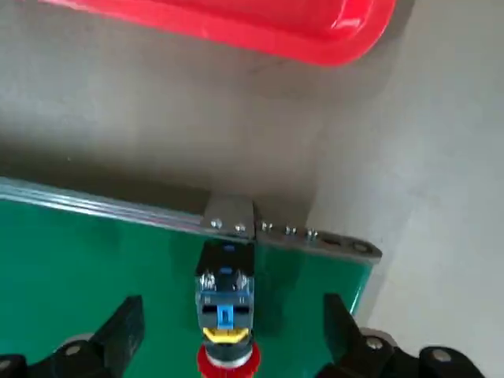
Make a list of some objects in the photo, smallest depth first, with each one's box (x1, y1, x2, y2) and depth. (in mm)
- green board: [0, 200, 371, 378], 190 mm
- red plastic tray: [42, 0, 395, 65], 203 mm

